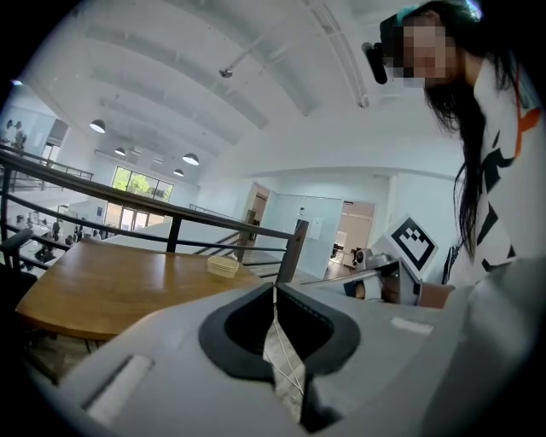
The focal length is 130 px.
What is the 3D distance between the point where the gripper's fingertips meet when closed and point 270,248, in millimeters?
1429

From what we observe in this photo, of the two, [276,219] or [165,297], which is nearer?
[165,297]

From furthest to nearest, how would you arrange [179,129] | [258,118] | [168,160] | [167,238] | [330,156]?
[168,160], [179,129], [258,118], [330,156], [167,238]

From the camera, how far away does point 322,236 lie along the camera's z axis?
139.40 inches

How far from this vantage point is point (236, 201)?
371.3 centimetres

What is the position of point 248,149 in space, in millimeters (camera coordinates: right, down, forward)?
(-734, -2020, 3390)

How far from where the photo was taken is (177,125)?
10.228ft

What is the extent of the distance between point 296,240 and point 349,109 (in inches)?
97.87

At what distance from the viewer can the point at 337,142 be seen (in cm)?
174.1

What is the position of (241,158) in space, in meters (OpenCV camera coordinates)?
(-0.992, -1.848, 3.566)

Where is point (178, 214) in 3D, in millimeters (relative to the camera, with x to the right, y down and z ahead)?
(-622, -37, 730)

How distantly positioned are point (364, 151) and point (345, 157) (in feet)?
0.952

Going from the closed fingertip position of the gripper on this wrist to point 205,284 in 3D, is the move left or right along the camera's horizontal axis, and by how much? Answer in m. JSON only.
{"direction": "left", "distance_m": 0.317}

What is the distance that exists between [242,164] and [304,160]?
2038 mm

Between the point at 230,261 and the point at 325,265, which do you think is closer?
the point at 230,261

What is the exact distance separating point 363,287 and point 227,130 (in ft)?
15.697

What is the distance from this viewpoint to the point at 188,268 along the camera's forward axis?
58.7 centimetres

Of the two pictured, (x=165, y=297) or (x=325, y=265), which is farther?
(x=325, y=265)

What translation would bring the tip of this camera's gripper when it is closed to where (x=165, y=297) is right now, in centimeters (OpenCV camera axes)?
(-38.0, 21.0, 21.3)

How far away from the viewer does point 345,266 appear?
16.909ft

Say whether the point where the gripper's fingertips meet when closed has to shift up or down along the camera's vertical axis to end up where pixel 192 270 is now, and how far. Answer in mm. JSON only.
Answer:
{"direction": "down", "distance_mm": 207}

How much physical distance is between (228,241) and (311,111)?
3.315 m

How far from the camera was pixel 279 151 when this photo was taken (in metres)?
2.547

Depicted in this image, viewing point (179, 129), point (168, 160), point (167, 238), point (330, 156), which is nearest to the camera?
point (167, 238)

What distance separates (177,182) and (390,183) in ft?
25.606

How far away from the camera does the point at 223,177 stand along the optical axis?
13.481ft

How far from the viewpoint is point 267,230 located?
1390mm
